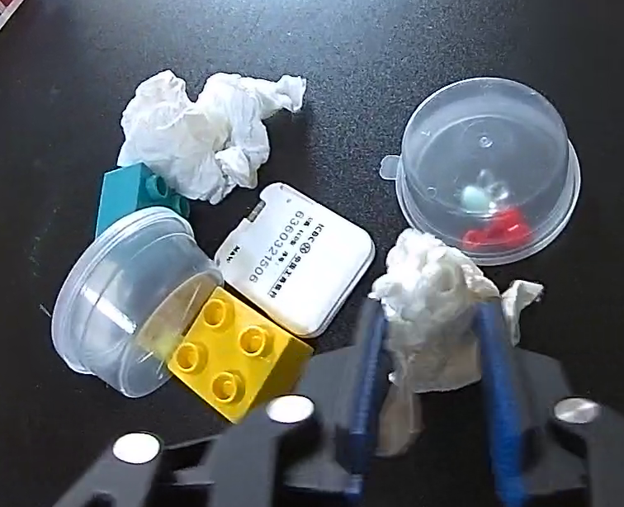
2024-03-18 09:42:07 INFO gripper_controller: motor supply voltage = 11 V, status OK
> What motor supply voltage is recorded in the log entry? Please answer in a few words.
11 V
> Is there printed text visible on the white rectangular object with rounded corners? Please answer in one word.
Yes
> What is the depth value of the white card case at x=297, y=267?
163mm
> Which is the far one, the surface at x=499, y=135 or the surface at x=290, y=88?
The surface at x=290, y=88
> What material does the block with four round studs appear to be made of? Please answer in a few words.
Hard plastic
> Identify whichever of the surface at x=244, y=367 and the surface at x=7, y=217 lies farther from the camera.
The surface at x=7, y=217
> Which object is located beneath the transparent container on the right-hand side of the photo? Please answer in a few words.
A small red object
